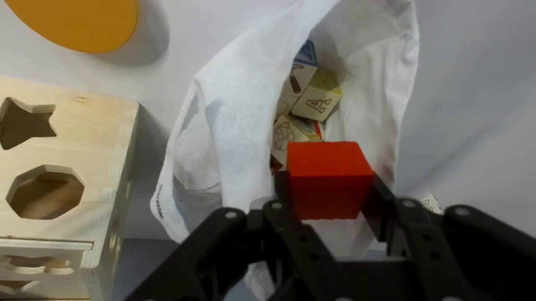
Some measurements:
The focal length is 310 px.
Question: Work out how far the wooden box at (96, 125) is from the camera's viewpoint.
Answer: ~23.6 cm

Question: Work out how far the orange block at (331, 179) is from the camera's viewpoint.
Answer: ~14.7 cm

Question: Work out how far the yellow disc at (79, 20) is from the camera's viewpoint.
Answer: ~18.5 cm

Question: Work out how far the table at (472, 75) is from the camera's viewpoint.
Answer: ~26.8 cm

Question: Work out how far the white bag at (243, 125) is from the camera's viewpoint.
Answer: ~16.4 cm

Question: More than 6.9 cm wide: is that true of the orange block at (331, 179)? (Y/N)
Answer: N

